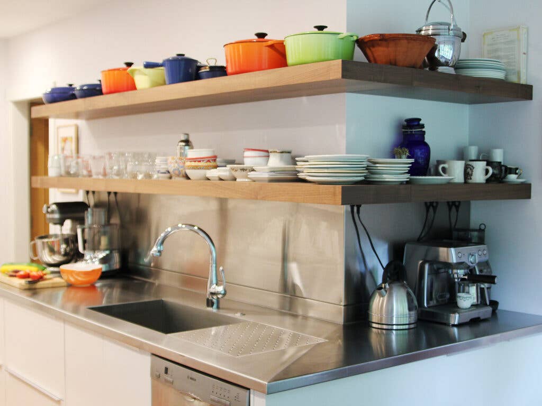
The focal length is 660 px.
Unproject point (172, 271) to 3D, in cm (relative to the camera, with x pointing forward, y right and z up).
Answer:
(335, -50, -35)

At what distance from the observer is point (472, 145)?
2781 mm

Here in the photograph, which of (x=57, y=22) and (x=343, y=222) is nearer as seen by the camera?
(x=343, y=222)

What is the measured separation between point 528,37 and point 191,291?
1860 millimetres

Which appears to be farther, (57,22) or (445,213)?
(57,22)

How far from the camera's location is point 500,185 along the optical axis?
2.48 meters

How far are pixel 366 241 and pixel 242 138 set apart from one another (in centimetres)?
75

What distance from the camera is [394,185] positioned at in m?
2.14

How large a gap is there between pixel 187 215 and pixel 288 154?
1011 mm

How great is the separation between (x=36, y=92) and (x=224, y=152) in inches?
98.7

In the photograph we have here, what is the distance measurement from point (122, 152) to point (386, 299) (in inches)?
62.2

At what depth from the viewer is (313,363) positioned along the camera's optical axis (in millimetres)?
1921

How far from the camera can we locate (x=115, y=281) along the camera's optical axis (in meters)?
3.46

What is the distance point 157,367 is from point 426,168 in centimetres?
121

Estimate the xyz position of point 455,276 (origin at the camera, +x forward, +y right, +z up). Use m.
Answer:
(2.44, 0.69, -0.27)

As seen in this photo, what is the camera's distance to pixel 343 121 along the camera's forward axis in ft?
7.75

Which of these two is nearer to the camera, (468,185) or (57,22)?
(468,185)

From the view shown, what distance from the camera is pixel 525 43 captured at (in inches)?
100

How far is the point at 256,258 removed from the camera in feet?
9.29

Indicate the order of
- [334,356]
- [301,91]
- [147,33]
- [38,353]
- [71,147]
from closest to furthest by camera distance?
[334,356]
[301,91]
[38,353]
[147,33]
[71,147]

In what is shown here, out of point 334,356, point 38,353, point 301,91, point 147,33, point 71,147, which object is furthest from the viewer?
point 71,147

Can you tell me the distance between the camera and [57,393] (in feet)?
9.08

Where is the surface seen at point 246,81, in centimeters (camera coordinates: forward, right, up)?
(232, -9, 43)
